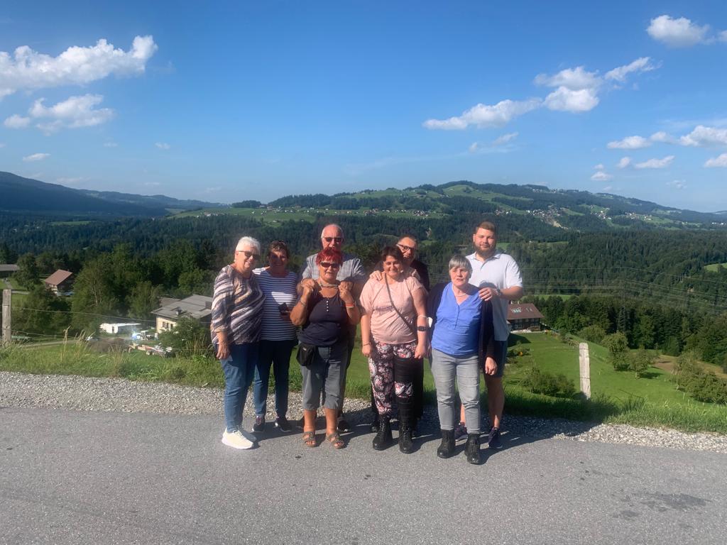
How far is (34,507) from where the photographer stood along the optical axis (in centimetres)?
305

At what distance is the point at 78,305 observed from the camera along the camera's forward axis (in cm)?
4000

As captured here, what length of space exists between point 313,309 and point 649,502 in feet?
9.22

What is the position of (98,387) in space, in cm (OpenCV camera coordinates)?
(-315, 136, 581)

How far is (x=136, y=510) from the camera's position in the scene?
3066mm

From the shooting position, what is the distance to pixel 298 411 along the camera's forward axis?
511 centimetres

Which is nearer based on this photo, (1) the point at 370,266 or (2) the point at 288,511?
(2) the point at 288,511

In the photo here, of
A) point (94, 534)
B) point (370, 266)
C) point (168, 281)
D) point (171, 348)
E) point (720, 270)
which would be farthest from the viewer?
point (720, 270)

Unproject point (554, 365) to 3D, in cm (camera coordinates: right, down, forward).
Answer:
(1258, 609, 3212)

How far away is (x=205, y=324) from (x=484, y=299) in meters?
12.3

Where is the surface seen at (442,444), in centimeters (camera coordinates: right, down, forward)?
(65, 142, 402)

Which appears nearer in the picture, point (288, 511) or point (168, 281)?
point (288, 511)

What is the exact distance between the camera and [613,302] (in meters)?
55.0

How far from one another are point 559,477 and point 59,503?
3425mm

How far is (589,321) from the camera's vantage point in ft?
177

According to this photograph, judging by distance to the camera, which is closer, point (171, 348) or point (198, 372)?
point (198, 372)

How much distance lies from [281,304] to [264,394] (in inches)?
34.2

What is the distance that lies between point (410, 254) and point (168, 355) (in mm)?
5933

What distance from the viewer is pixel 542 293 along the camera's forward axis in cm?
6009

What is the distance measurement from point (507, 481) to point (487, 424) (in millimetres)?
1215

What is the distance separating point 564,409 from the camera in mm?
5027

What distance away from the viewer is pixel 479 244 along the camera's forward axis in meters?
4.39

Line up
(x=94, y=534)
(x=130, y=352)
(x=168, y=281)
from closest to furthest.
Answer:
1. (x=94, y=534)
2. (x=130, y=352)
3. (x=168, y=281)
